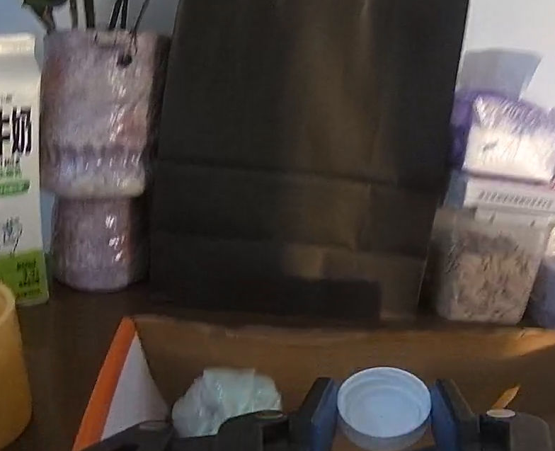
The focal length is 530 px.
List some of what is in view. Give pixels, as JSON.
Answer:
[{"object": "round white plastic bottle cap", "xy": [384, 413]}]

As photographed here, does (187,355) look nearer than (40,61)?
Yes

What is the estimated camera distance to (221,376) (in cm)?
27.3

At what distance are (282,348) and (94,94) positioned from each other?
27.7cm

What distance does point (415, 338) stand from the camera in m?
0.310

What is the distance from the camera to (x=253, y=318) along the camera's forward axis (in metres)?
0.479

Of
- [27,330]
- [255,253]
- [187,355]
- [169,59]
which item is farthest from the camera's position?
[255,253]

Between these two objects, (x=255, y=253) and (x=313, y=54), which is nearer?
(x=313, y=54)

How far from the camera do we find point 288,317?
48.7 centimetres

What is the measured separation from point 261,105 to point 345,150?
0.083m

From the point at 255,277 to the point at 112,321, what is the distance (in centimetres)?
13.8

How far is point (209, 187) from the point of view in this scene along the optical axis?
46.8 centimetres

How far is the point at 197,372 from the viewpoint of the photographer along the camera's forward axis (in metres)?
0.304

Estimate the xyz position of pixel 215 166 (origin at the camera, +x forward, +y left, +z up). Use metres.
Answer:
(0.464, 0.055, 0.052)

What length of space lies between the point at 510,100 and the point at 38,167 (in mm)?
412

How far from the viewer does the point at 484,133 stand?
422 millimetres

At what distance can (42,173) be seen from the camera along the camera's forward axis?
1.467 feet

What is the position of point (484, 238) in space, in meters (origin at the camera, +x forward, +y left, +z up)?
(0.468, -0.193, -0.011)
